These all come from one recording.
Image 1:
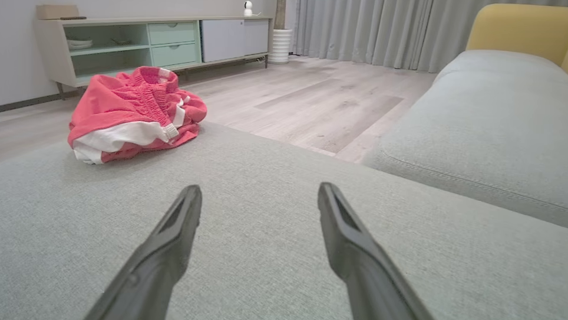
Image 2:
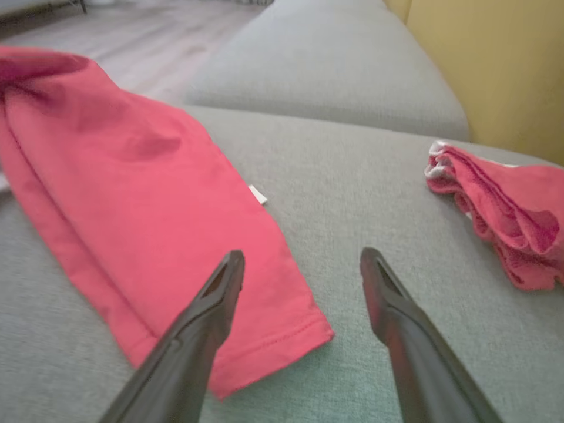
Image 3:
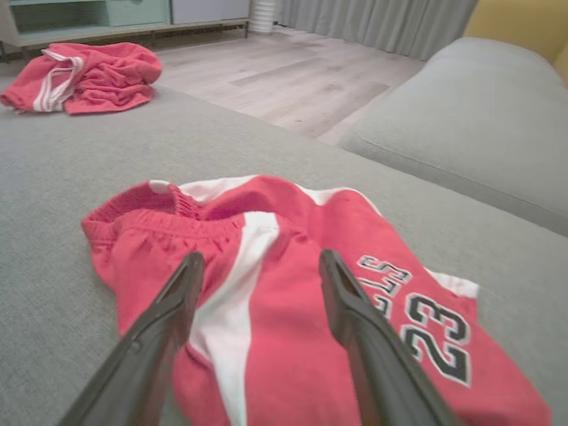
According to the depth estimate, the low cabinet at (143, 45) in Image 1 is 1952 mm from the camera.
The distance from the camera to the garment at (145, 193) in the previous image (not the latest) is 219 mm.
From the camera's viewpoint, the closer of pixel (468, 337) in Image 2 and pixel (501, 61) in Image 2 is pixel (468, 337) in Image 2.
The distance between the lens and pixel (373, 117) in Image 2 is 513 mm.
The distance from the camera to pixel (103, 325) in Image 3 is 156 mm.
